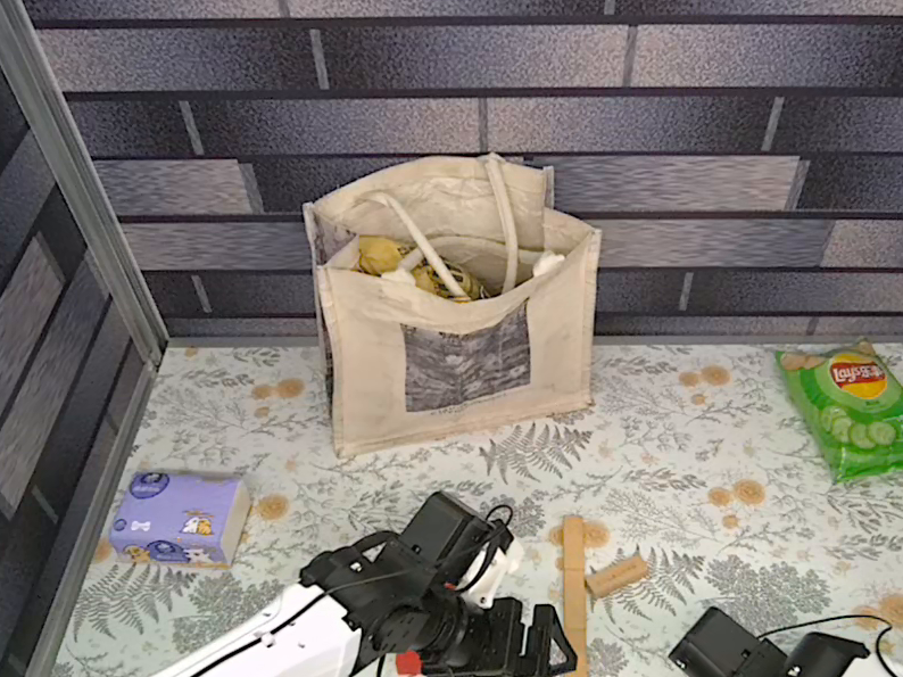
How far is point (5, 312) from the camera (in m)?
0.917
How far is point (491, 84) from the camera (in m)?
0.971
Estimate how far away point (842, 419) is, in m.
1.067
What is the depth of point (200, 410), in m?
1.161
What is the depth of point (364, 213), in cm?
101.1
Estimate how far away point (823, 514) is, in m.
1.049
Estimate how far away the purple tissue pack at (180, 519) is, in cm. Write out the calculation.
Physical size ≈ 10.7 cm
Edge pixels: (176, 564), (183, 474)
Size in pixels = √((183 - 176)² + (564 - 474)²) = 90 px
Focal length ≈ 820 px
Distance from the camera = focal length · physical size / size in pixels = 820 · 10.7 / 90 = 97.5 cm
